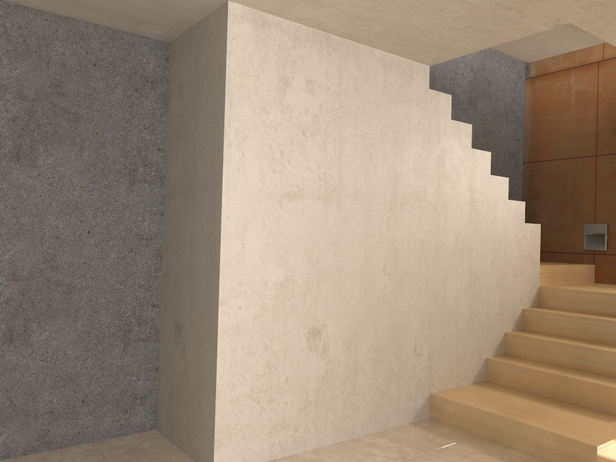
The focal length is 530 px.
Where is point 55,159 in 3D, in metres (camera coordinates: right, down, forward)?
(-1.45, -0.41, 3.06)

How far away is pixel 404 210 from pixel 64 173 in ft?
7.03

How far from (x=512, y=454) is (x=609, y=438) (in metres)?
0.53

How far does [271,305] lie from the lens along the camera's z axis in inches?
118

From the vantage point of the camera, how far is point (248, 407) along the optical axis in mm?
2906

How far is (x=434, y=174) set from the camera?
381 cm

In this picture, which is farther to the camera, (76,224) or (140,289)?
(140,289)

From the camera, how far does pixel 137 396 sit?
3.35 metres

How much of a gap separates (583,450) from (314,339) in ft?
5.24

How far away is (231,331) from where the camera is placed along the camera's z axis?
9.32 ft

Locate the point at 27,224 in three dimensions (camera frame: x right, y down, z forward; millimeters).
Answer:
(-1564, -35, 2973)

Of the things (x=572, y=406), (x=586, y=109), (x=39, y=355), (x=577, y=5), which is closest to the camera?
(x=577, y=5)

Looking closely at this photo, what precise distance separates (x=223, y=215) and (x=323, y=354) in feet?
3.51

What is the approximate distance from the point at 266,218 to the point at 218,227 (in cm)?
29

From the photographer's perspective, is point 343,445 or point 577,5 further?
point 343,445

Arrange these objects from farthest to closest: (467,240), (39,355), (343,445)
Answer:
(467,240) > (343,445) > (39,355)

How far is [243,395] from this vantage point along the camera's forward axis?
9.47ft

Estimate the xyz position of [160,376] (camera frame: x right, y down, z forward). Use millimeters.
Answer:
(-942, 930, 3402)

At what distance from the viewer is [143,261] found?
3.37 meters

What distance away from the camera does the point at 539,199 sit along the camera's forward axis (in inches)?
226

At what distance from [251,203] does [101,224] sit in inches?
38.9

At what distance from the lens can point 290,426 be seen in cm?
307
